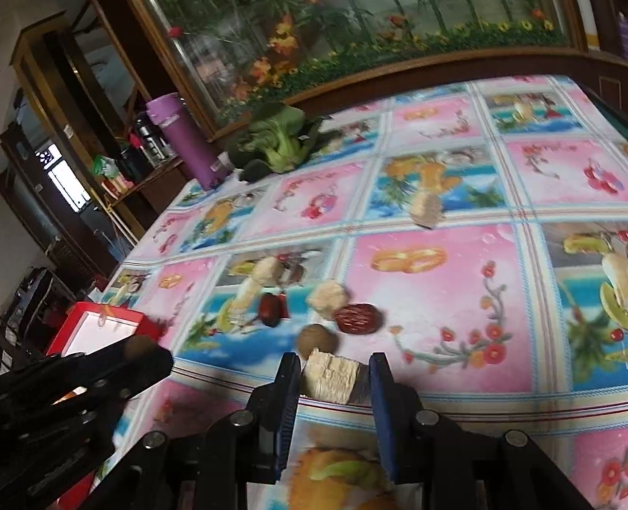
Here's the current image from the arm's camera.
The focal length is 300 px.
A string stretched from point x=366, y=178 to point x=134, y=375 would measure 27.8 cm.
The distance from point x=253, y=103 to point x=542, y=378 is 146.4 cm.
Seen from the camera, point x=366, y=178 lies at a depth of 31.1 cm.
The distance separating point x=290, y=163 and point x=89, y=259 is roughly 366.1 cm.
